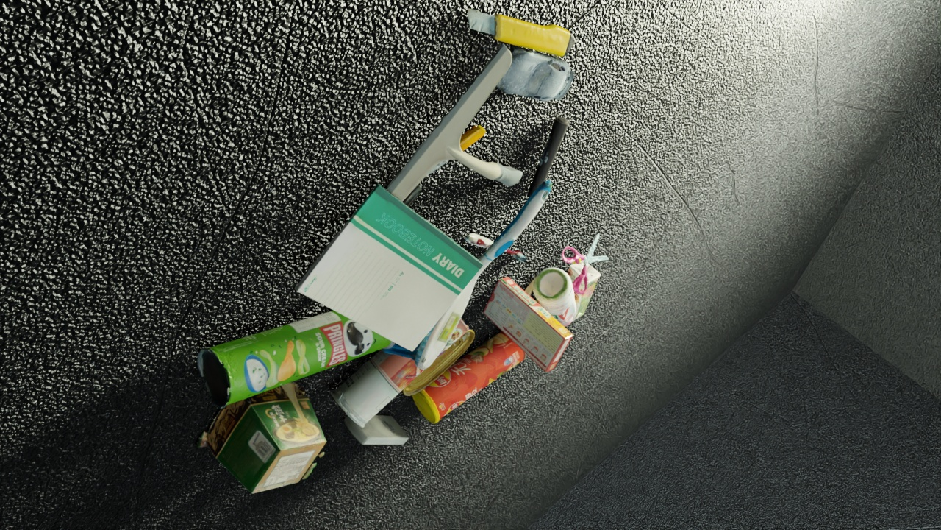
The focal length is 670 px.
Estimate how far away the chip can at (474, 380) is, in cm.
122.1
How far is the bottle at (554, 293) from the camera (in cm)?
124.1
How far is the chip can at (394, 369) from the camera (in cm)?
100.9
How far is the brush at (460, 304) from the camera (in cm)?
92.9
